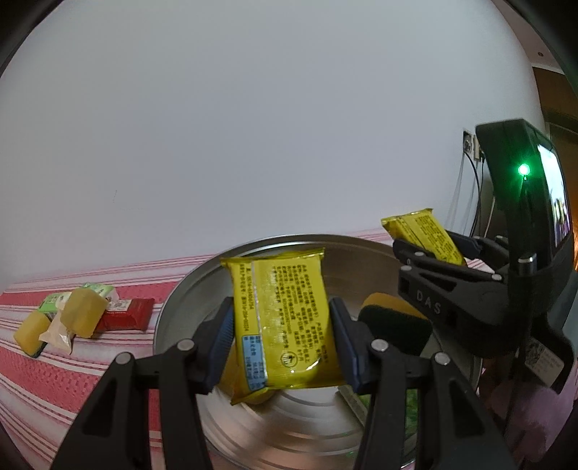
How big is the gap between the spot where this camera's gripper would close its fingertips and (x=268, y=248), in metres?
0.136

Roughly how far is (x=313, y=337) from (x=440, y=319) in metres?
0.072

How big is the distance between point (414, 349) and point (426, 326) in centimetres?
1.5

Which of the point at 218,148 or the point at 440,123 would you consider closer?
the point at 218,148

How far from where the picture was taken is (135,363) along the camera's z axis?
0.209 feet

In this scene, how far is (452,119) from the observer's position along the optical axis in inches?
18.31

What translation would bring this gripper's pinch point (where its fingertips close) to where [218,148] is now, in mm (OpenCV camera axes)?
(-104, -189, 199)

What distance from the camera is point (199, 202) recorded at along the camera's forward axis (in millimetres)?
361

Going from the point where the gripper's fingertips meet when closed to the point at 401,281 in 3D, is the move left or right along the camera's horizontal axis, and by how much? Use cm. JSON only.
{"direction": "right", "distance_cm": 6.8}

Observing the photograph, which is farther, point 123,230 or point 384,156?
point 384,156

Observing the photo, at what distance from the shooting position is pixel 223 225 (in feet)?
1.292

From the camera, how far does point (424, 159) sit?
490 millimetres

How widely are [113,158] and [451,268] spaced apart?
448 millimetres

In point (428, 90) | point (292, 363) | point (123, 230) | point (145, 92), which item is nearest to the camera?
point (292, 363)

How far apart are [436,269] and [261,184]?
1.070ft

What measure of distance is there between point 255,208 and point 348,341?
1.123ft

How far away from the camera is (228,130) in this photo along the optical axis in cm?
32.0

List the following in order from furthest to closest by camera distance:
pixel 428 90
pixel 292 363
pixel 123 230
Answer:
pixel 428 90 → pixel 123 230 → pixel 292 363

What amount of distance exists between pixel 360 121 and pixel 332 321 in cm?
42.5

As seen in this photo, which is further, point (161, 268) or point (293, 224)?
point (293, 224)

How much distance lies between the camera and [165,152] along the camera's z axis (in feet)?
0.997

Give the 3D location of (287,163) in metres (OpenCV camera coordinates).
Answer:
(0.009, -0.142, 0.377)

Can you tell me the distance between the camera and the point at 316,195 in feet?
1.402

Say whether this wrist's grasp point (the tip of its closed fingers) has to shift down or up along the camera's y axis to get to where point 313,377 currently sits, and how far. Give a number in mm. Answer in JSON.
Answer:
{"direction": "down", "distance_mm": 27}

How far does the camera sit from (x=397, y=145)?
440 millimetres

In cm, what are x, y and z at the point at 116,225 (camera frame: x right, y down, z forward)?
(-30.6, -3.4, 32.7)

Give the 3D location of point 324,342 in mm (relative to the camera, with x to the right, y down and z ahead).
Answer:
(21, 47, 98)
